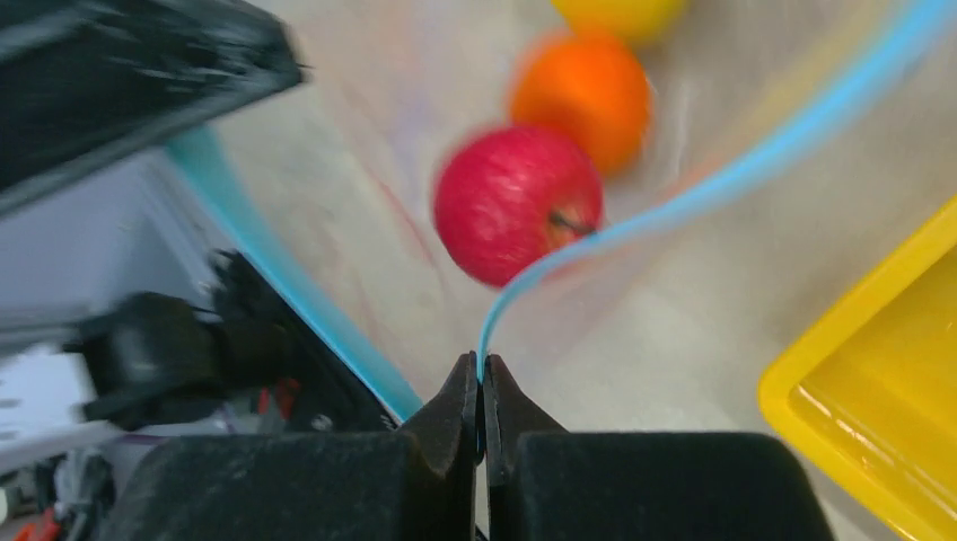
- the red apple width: 6.9 cm
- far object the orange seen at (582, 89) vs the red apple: the orange
